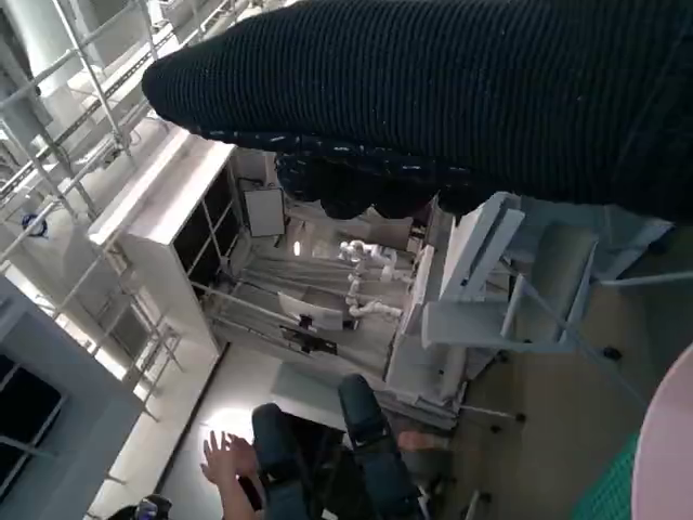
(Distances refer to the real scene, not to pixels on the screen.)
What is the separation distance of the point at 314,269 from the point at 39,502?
276.4cm

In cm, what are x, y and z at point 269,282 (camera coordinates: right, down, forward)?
(-78.7, 24.6, 450.6)

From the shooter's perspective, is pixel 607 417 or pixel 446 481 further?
pixel 446 481

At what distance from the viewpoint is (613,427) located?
63.37 inches

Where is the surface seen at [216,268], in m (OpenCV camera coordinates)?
(-1.355, 0.102, 4.566)

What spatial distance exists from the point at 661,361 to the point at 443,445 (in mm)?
2669

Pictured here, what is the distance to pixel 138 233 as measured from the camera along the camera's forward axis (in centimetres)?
306.6

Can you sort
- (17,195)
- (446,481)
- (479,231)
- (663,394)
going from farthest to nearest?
(446,481)
(17,195)
(479,231)
(663,394)

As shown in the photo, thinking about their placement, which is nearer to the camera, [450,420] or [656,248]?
[656,248]

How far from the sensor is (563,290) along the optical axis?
133.0 centimetres

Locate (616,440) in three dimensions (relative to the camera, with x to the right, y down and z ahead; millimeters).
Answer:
(980, 657, 1565)

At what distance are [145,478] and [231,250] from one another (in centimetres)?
226.4

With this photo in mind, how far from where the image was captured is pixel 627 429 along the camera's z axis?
5.008 feet

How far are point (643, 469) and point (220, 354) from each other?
14.577 feet

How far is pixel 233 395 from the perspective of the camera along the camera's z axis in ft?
13.753

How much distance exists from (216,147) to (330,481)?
101.49 inches

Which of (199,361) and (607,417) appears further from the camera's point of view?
(199,361)

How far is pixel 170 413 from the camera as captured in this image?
4.058m

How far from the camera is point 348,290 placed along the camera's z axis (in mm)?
4334

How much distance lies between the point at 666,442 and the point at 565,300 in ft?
3.785

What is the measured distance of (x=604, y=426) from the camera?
166.7cm

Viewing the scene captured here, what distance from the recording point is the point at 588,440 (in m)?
1.745

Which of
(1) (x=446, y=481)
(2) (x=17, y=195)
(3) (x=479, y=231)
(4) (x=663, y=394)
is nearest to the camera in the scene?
(4) (x=663, y=394)
